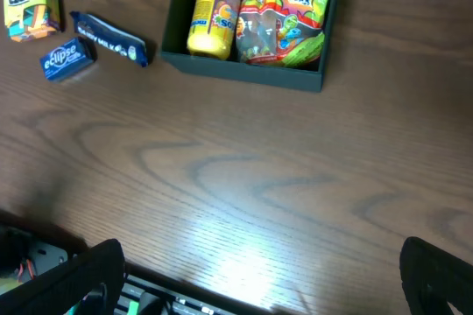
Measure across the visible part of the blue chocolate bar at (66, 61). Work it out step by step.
True size ≈ 4.4 cm
Edges: (58, 47), (73, 73)
Size in pixels = √((73 − 58)² + (73 − 47)²) = 30 px
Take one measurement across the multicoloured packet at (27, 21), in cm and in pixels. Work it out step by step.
True size ≈ 8.3 cm
Edges: (4, 21), (59, 21)
Size in pixels = 59 − 4 = 55 px
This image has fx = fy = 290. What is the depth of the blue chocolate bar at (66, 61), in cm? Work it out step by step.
Distance = focal length × true size ÷ size in pixels = 290 × 4.4 ÷ 30 = 42.5 cm
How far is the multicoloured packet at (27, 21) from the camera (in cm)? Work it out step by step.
Distance = focal length × true size ÷ size in pixels = 290 × 8.3 ÷ 55 = 43.8 cm
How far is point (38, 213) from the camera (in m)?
0.458
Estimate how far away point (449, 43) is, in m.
0.358
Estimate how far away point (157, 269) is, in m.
0.417
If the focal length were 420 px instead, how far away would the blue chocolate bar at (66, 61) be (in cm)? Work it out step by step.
Distance = focal length × true size ÷ size in pixels = 420 × 4.4 ÷ 30 = 61.6 cm
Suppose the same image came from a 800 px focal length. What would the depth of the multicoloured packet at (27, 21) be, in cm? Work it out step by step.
Distance = focal length × true size ÷ size in pixels = 800 × 8.3 ÷ 55 = 120.7 cm
